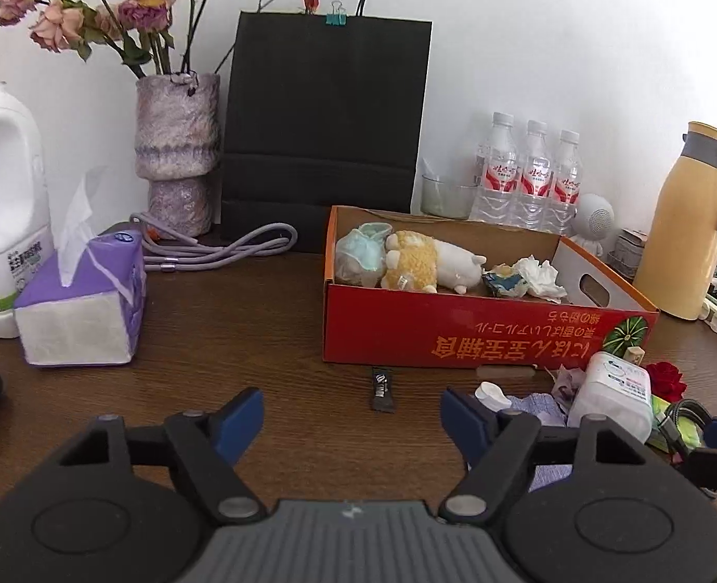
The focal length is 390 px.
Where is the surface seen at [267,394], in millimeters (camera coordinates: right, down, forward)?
(-65, 74, 266)

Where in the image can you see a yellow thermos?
[688,230]

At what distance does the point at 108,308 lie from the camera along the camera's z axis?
241 millimetres

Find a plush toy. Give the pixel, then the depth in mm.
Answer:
[428, 261], 404 mm

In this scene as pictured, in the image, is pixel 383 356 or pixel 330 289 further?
pixel 383 356

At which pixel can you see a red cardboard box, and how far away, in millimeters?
[480,329], 293 millimeters

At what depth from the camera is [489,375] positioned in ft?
1.013

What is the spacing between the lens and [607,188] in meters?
0.602

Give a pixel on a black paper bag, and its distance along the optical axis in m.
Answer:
[324, 121], 0.455 m

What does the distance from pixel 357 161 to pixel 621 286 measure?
35.5 cm

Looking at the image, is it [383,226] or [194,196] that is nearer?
[383,226]

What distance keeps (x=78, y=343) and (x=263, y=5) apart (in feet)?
1.567

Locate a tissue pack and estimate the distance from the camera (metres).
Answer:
(85, 303), 0.231 metres

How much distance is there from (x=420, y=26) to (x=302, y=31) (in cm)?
14.8

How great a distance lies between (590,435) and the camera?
7.9cm

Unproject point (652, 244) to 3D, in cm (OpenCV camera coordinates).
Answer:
(47.6, -7.8, 49.3)

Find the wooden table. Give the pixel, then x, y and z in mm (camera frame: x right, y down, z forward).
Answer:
(251, 324), at (-97, 29, 346)

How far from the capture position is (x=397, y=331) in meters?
0.290

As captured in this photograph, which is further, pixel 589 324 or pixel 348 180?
pixel 348 180

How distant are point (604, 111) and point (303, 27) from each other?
525 millimetres

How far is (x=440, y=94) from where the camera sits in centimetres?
53.9

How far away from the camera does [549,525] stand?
5.0 cm

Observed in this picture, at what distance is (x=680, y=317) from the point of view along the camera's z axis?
45.9cm
